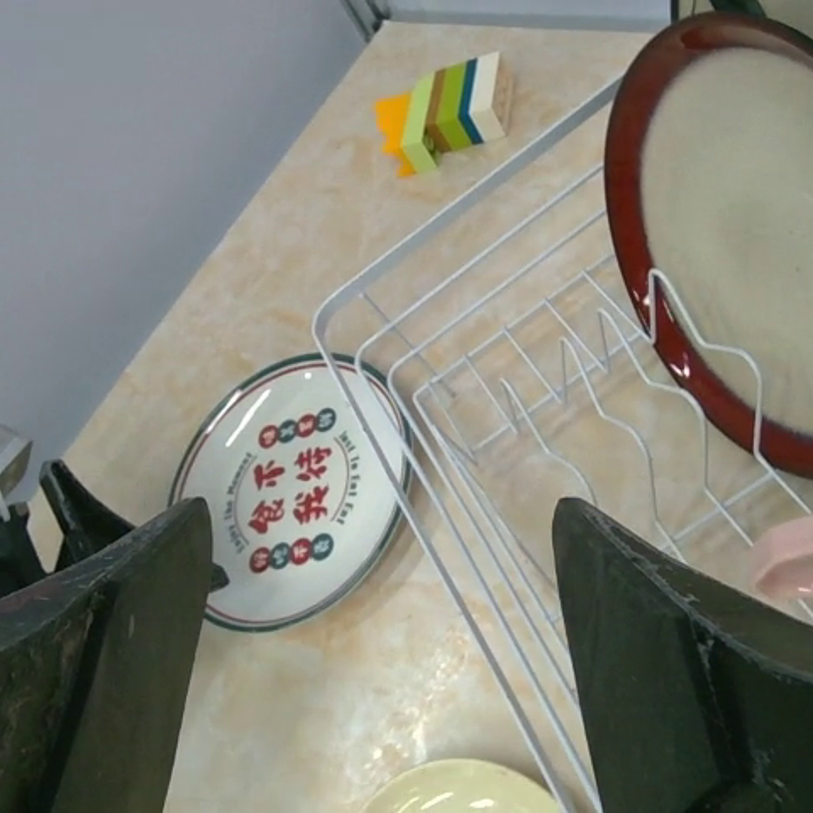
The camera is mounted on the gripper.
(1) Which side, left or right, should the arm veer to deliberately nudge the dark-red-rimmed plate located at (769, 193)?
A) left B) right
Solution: B
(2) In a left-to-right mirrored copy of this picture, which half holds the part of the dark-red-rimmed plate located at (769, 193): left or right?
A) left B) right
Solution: A
